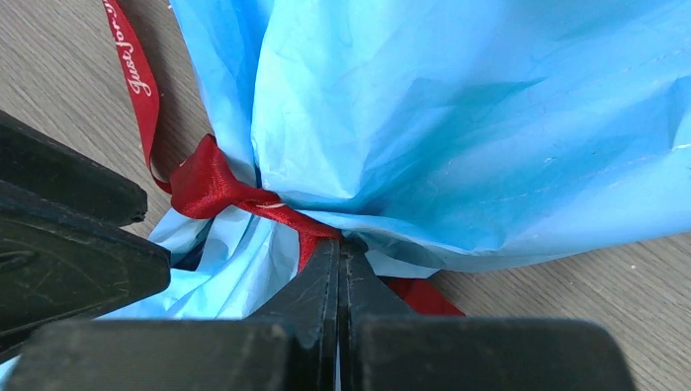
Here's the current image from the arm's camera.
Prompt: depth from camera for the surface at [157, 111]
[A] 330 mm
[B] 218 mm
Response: [B]

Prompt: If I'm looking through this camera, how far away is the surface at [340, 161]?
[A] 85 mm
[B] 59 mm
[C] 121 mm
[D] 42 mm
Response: [C]

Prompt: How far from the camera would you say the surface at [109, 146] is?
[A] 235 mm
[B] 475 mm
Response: [A]

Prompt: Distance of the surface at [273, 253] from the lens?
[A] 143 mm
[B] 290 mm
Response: [A]

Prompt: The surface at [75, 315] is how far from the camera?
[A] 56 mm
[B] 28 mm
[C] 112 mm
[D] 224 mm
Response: [C]

